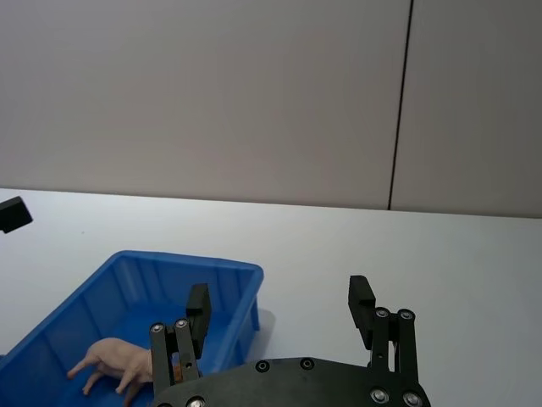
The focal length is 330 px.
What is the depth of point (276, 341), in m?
0.350
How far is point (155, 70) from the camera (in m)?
0.549
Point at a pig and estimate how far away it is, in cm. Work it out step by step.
Pixel: (113, 360)
Edges: (89, 347), (138, 391)
Size in the image = √((138 − 89)² + (391 − 347)²) = 66 px
Real size ≈ 6.3 cm
Distance = focal length × real size ÷ size in the image = 330 × 6.3 ÷ 66 = 31.5 cm
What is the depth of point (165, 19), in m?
0.511
